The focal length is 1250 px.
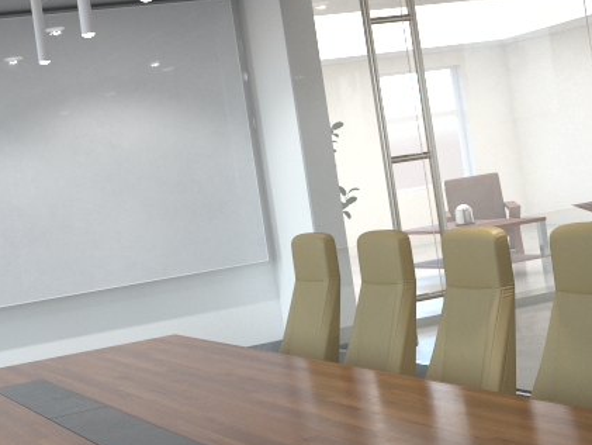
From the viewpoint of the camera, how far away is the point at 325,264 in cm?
676

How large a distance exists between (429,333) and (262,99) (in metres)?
3.19

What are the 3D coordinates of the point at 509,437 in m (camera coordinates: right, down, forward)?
(0.62, 0.62, 3.72)

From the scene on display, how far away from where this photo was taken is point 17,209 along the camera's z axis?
10637mm

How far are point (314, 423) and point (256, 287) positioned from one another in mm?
7505

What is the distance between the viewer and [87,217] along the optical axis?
10.9 m

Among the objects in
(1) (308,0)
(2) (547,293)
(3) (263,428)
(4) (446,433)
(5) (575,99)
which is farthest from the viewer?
(1) (308,0)

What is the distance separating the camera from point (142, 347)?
707 cm

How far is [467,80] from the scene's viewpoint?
8.44m

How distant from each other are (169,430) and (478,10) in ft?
15.0

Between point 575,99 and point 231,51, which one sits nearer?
point 575,99

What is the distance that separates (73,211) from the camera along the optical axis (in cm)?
1085

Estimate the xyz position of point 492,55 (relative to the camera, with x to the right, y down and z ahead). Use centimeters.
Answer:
(126, -108, 814)

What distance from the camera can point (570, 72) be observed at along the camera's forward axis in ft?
24.5

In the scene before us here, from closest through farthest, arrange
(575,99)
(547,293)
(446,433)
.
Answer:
(446,433), (575,99), (547,293)

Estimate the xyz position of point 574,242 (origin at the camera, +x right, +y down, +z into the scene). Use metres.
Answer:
(1.04, 0.07, 4.78)

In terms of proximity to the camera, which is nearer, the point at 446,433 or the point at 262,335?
the point at 446,433

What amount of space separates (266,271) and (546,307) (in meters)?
4.22

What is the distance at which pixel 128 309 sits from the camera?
11254 millimetres

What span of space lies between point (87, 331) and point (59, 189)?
4.31 ft

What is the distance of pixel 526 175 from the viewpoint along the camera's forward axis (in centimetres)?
801

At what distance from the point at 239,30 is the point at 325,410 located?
7730 mm

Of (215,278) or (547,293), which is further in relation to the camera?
(215,278)
